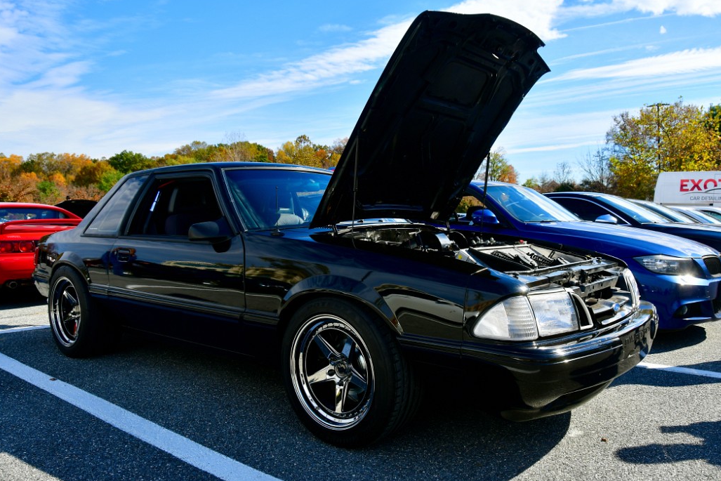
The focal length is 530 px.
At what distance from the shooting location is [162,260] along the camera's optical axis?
3.55 m

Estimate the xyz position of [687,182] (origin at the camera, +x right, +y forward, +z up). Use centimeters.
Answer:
(1444, 2341, 257)

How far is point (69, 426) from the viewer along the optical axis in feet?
9.67

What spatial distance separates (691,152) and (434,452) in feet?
112

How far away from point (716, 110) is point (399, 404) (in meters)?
62.6

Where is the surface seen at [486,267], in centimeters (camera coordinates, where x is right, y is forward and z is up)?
(61, 255, -13)

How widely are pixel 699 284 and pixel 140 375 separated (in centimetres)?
461

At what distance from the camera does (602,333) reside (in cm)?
252

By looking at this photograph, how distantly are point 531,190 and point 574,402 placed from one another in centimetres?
424

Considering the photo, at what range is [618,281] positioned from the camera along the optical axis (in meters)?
3.17

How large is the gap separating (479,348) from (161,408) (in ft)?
6.59

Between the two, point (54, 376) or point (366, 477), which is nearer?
point (366, 477)

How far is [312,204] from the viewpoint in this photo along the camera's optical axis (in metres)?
3.74

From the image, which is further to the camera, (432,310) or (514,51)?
(514,51)

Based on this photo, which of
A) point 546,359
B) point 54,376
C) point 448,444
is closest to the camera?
point 546,359

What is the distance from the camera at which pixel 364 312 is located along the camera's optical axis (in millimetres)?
2579

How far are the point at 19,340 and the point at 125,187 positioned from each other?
190 cm

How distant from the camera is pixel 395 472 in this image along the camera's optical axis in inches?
94.8

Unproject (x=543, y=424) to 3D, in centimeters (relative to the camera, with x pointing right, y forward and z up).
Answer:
(101, 292, -101)

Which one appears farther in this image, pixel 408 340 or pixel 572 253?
pixel 572 253

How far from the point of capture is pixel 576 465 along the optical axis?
8.04ft

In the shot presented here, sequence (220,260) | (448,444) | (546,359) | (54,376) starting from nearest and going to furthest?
(546,359) < (448,444) < (220,260) < (54,376)

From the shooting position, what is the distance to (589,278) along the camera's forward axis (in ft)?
9.62
